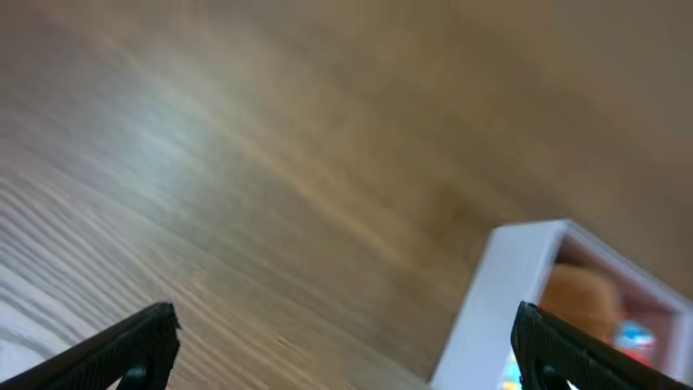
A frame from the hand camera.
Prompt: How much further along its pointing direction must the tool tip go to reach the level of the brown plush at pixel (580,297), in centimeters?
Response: 18.4

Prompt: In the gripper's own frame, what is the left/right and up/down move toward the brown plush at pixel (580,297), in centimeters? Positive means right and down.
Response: [+22.2, +15.9]

